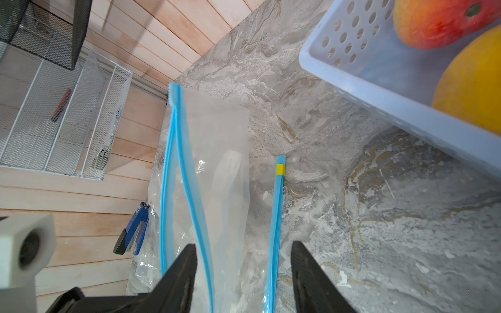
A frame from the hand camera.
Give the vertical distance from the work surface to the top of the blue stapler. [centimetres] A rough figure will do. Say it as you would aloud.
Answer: six centimetres
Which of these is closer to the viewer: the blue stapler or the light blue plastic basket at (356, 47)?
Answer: the light blue plastic basket
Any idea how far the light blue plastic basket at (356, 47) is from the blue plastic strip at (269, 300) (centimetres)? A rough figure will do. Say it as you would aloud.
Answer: twenty-nine centimetres
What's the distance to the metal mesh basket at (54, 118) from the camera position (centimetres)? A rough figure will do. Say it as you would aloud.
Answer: forty-eight centimetres
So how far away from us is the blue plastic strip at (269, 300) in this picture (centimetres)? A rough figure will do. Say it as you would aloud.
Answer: twenty-one centimetres
